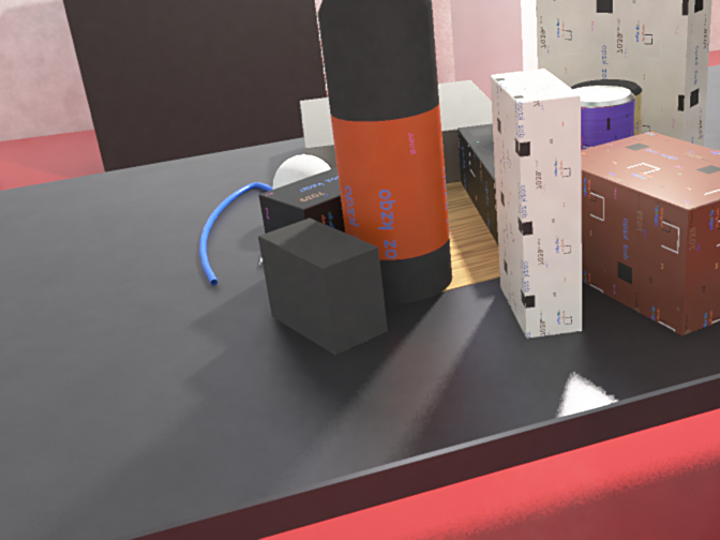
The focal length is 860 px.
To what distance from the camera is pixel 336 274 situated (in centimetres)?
63.1

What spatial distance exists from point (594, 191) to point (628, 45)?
0.332m

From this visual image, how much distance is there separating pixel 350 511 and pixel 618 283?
28.6 centimetres

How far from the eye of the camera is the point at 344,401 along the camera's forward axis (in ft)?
1.951

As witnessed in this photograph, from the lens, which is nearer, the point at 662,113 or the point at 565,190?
the point at 565,190

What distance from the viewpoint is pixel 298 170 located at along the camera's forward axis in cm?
88.5

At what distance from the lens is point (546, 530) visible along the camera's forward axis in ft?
4.375

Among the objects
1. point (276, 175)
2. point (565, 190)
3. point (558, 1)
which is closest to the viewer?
point (565, 190)

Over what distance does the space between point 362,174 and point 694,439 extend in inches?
42.08

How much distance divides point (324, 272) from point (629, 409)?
23.0cm

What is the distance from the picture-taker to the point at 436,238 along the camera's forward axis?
0.707 metres

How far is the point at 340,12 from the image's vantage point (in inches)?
24.83

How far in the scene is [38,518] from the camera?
1.703ft

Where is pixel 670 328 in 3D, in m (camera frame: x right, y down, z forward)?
(0.228, 0.043, 0.627)

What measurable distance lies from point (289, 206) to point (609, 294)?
0.275m

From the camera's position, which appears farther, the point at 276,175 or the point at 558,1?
the point at 558,1

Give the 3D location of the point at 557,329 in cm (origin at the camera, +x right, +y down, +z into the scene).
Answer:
(14.8, 4.4, 64.1)

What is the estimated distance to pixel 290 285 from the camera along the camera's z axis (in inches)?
26.55

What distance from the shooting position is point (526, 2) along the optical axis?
2272mm

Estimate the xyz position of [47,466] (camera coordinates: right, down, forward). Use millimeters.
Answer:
(-201, 127, 566)

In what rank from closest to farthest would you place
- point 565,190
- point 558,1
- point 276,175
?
point 565,190
point 276,175
point 558,1

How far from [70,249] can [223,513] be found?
500 mm
